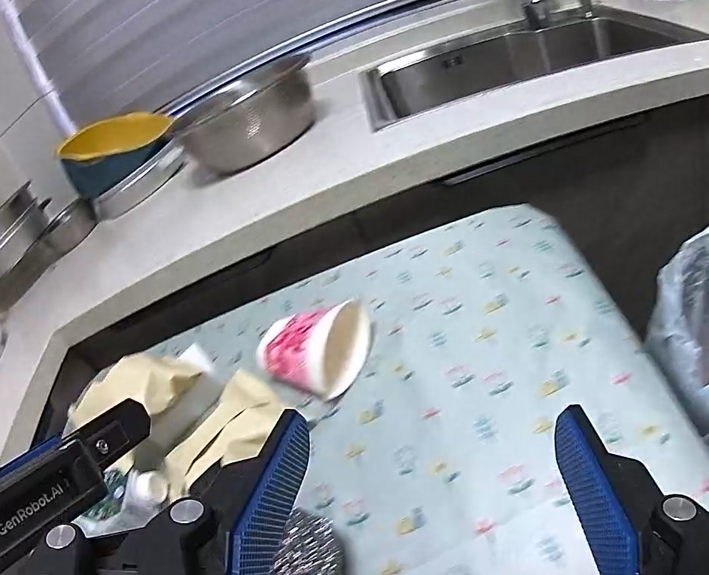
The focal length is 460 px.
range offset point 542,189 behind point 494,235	10.3cm.
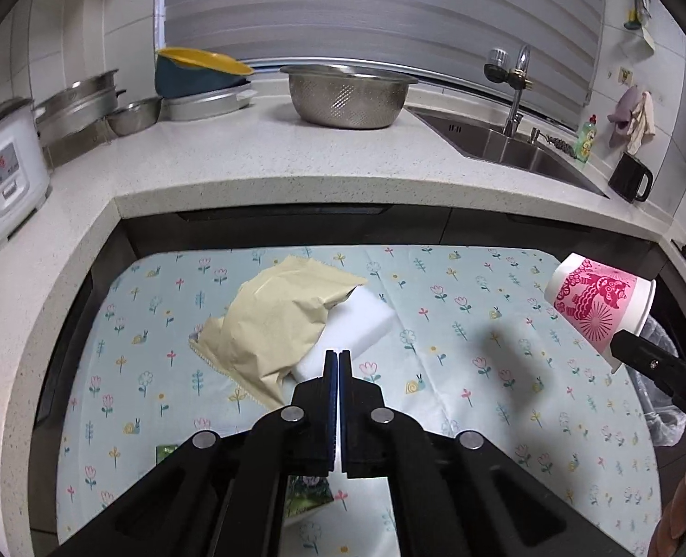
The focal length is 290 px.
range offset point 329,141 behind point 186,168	8.3cm.
